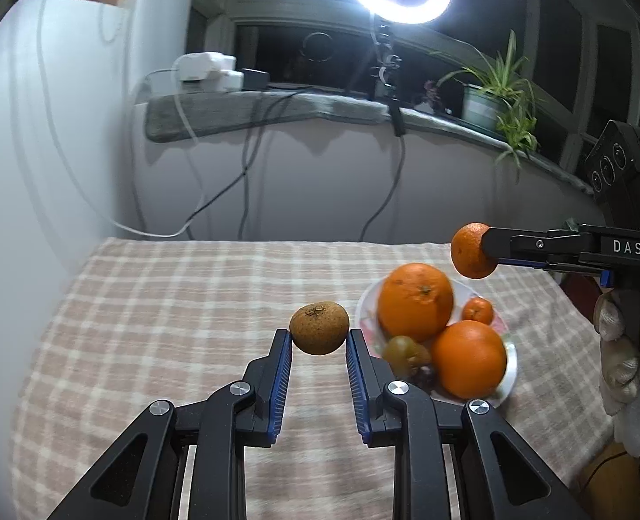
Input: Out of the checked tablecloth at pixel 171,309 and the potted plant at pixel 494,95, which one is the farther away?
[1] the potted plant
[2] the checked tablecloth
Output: 1
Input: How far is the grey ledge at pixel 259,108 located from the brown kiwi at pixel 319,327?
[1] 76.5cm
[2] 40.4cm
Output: 2
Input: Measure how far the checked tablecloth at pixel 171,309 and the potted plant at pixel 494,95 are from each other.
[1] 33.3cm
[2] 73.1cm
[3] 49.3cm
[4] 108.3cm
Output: 2
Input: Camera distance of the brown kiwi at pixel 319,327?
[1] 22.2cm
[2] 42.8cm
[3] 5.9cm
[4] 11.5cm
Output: 4
